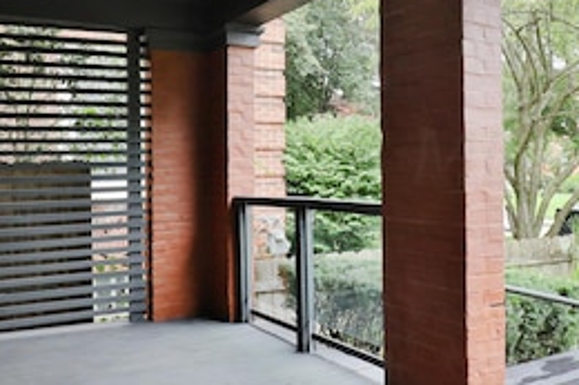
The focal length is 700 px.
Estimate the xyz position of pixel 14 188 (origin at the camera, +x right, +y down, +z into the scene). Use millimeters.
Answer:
(-1815, -43, 5240)

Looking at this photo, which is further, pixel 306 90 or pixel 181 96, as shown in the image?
pixel 306 90

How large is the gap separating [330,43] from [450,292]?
1029 centimetres

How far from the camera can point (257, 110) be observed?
6269 mm

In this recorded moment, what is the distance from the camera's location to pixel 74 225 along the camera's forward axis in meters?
5.41

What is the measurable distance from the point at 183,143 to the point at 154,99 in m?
0.40

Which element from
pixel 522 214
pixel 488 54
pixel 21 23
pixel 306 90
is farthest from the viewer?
pixel 306 90

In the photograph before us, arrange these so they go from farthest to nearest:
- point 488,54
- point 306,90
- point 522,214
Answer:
1. point 306,90
2. point 522,214
3. point 488,54

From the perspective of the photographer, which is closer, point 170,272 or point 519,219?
point 170,272

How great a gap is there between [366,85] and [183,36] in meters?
7.50

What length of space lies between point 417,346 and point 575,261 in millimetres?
4619

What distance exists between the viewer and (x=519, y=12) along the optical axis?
7.00m

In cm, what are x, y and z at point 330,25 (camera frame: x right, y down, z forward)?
(78, -301, 1256)

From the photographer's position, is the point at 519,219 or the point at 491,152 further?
the point at 519,219

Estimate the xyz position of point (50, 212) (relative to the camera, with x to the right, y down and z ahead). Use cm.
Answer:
(-163, 13, 538)

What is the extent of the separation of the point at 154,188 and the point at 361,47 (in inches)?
316

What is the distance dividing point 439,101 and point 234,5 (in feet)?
8.64

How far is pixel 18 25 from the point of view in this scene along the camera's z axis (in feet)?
17.4

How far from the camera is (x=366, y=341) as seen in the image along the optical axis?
424cm

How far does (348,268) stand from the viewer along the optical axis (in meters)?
4.52

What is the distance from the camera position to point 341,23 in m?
12.5

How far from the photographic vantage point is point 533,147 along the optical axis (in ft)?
26.7

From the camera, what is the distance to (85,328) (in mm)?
5402
